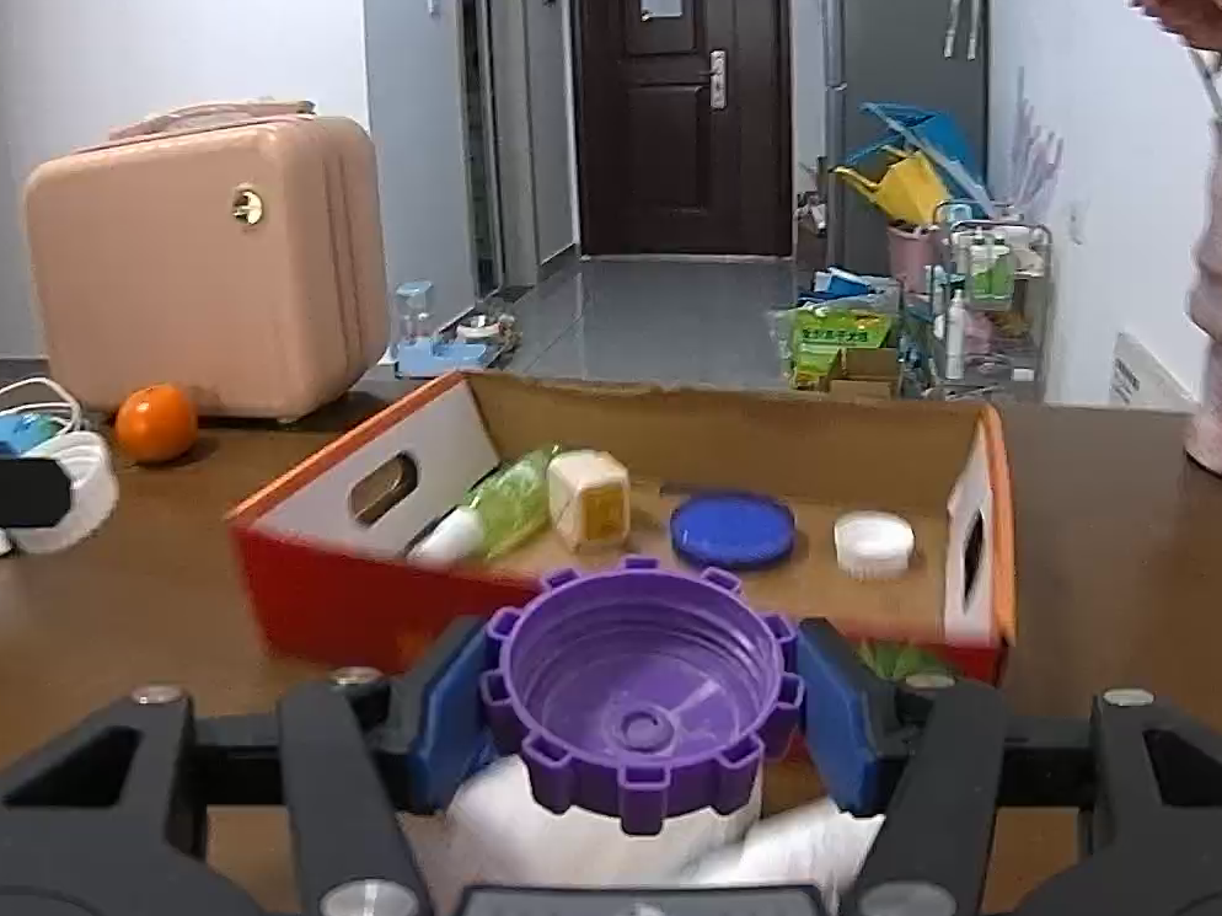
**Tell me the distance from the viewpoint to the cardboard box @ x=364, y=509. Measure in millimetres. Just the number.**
470

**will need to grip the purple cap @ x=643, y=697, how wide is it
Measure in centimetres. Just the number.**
4.2

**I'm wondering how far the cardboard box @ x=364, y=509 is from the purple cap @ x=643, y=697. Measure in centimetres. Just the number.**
36.8

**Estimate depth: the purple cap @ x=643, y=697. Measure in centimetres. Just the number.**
13.3

